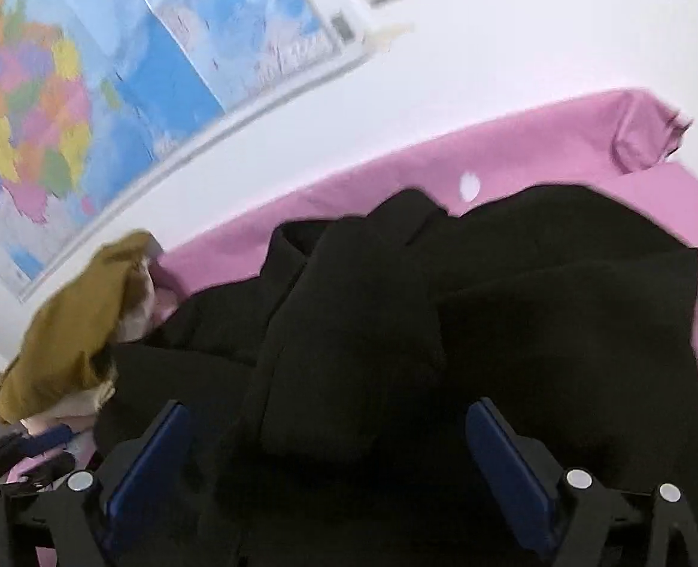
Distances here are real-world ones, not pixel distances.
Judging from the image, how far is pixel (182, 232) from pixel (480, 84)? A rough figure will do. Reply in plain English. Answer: About 0.38 m apart.
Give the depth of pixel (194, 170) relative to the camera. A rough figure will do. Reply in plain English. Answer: Its depth is about 0.38 m.
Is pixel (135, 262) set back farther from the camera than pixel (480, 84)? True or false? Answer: true
